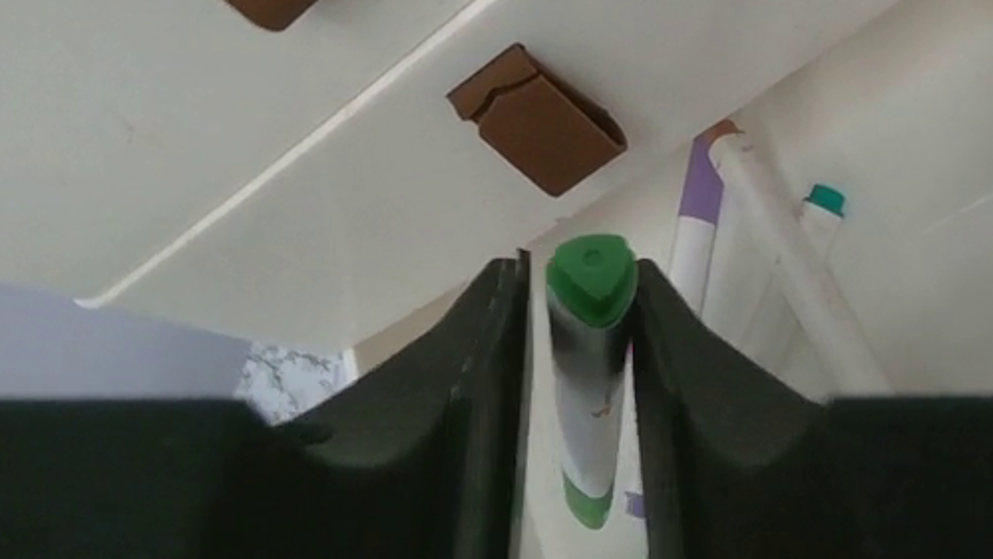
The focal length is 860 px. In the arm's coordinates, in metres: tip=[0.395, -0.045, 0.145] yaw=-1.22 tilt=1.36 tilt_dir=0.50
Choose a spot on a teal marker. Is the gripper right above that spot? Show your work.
Teal marker: at (590, 269)
Spot straight below the gripper: (823, 377)
Gap right in the picture ≈ 0.017 m (measured parallel to the ground, though from here the point appears left of the landing spot)
Gap up in the picture ≈ -0.008 m (measured parallel to the ground, though from here the point appears above the landing spot)
Picture right, in the arm's axes = (cos(yaw), sin(yaw)) = (cos(-1.22), sin(-1.22)) = (0.344, -0.939)
Picture up, in the arm's axes = (-sin(yaw), cos(yaw)) = (0.939, 0.344)
Move = gap right · picture right + gap up · picture up = 0.017 · (0.344, -0.939) + (-0.008) · (0.939, 0.344) = (-0.002, -0.019) m
New position = tip + move = (0.395, -0.045) + (-0.002, -0.019) = (0.393, -0.064) m
Distance to move = √((-0.002)² + (-0.019)²) = 0.019 m
Lined up (within 0.02 m)? 0.019 < 0.02, so yes
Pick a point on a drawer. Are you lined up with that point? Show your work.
Drawer: at (38, 128)
Spot straight below the gripper: (823, 377)
Gap right in the picture ≈ -0.084 m
Gap up in the picture ≈ 0.026 m
Picture right, in the arm's axes = (cos(yaw), sin(yaw)) = (cos(-1.22), sin(-1.22)) = (0.344, -0.939)
Picture up, in the arm's axes = (-sin(yaw), cos(yaw)) = (0.939, 0.344)
Move = gap right · picture right + gap up · picture up = -0.084 · (0.344, -0.939) + 0.026 · (0.939, 0.344) = (-0.004, 0.088) m
New position = tip + move = (0.395, -0.045) + (-0.004, 0.088) = (0.391, 0.043) m
Distance to move = √((-0.004)² + 0.088²) = 0.088 m
Lined up (within 0.02 m)? 0.088 ≥ 0.02, so no
